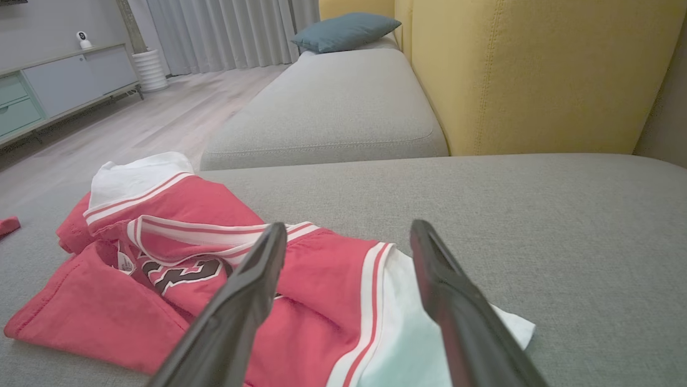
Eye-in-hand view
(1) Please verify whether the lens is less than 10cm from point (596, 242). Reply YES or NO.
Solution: NO
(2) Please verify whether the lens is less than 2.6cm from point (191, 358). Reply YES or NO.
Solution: NO
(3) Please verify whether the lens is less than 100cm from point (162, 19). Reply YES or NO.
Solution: NO
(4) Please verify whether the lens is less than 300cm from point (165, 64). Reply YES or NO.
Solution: NO
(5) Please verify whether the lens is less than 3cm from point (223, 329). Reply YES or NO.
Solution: NO
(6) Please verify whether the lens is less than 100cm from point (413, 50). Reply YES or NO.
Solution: NO
